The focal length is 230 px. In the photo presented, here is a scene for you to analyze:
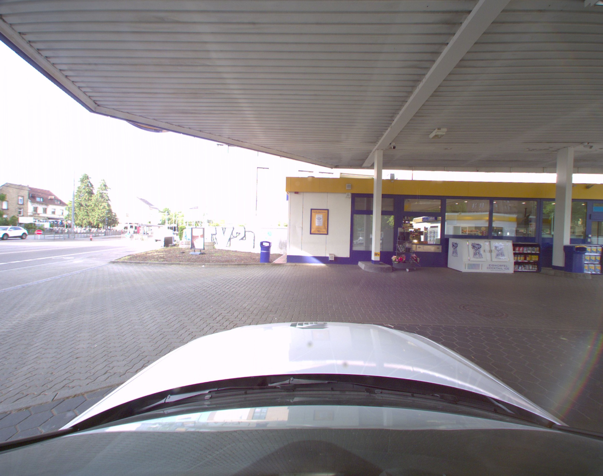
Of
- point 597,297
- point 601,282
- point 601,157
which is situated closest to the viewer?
point 597,297

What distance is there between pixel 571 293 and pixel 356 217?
6.37 m

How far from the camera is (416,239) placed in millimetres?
11415

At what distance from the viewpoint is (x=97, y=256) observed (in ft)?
47.2

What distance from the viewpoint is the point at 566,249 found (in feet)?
26.1

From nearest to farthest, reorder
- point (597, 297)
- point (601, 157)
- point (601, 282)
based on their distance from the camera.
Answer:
1. point (597, 297)
2. point (601, 282)
3. point (601, 157)

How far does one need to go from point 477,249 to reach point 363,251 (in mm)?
4065

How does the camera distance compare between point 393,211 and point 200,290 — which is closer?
point 200,290

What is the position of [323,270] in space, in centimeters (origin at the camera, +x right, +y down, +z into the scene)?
(64, 121, 829)

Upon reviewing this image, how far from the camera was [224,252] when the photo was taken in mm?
15187

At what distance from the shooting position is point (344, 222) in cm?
932

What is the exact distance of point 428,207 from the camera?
12738 millimetres

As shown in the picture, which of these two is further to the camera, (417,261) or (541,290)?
(417,261)

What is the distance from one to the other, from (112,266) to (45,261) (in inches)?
209

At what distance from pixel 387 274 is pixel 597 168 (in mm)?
12021

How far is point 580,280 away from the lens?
7.26 metres

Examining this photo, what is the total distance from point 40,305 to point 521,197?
15358 mm

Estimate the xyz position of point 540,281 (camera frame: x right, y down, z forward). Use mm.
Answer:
(7237, 1378, 6957)

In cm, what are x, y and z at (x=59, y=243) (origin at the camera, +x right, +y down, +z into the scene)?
(-2668, 71, 2443)

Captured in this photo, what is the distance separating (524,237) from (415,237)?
4089 millimetres

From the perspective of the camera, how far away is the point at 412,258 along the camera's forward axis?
8227mm

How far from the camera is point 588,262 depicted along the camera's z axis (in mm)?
8786
